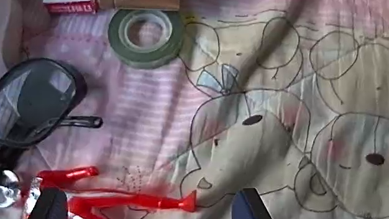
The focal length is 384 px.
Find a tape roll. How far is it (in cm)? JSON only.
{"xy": [146, 33], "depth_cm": 25.2}
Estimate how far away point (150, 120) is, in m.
0.231
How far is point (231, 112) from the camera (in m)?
0.227
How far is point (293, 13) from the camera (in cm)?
24.3
